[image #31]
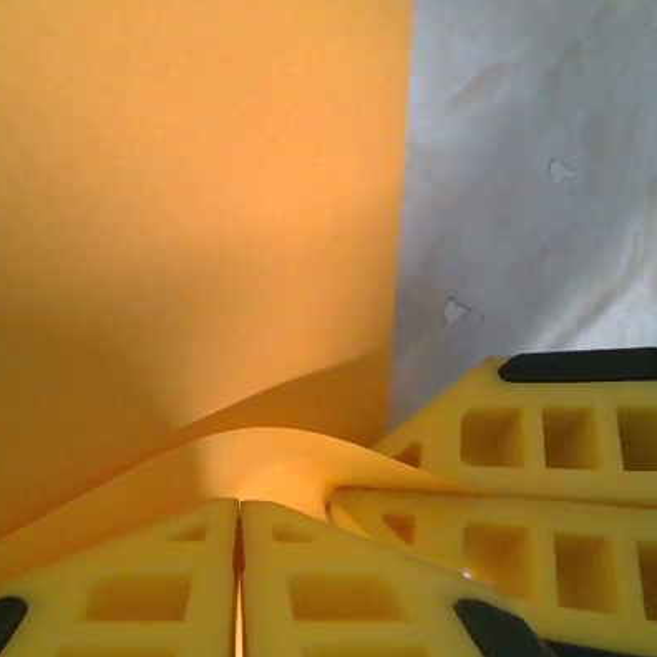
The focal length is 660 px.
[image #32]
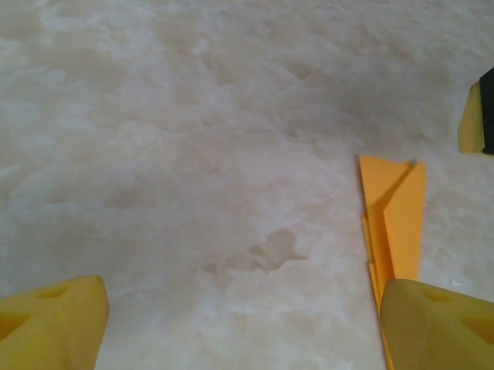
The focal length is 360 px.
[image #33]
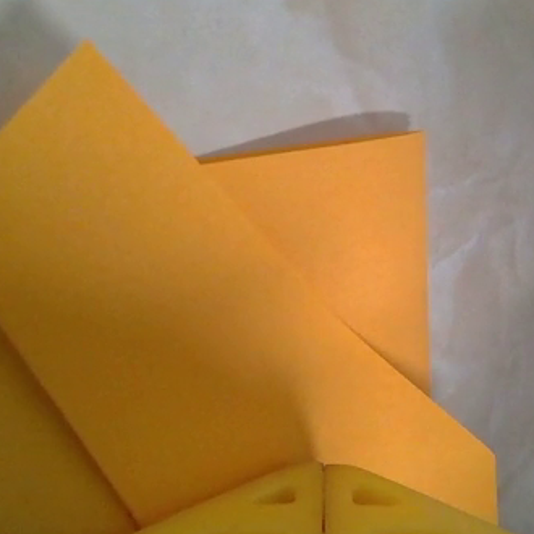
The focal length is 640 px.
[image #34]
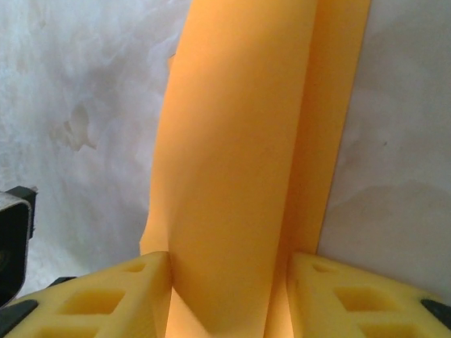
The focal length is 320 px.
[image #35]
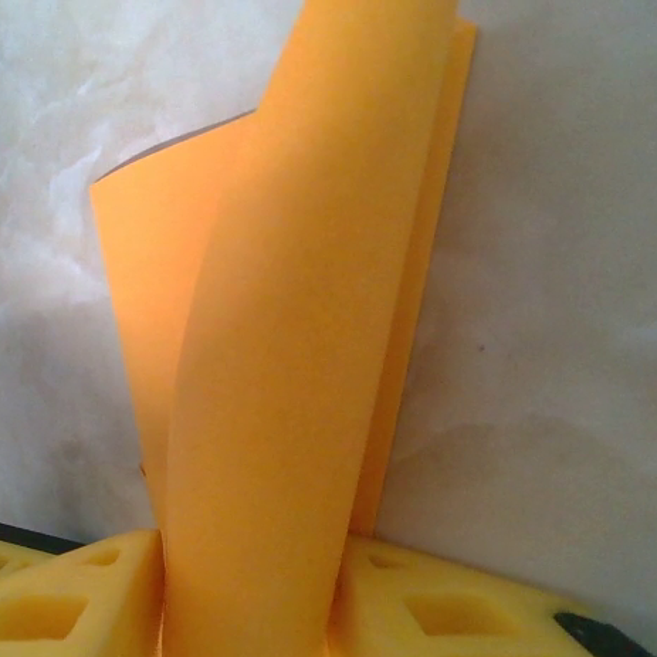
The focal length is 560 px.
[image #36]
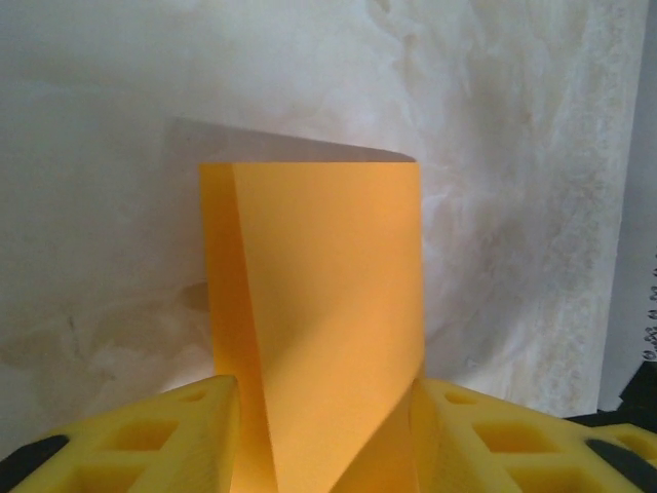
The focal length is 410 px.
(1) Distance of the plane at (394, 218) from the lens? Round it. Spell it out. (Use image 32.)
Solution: twenty-nine centimetres
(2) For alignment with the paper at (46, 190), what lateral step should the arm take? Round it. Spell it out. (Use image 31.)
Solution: two centimetres left
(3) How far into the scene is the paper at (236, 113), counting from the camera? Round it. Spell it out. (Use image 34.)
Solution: nine centimetres
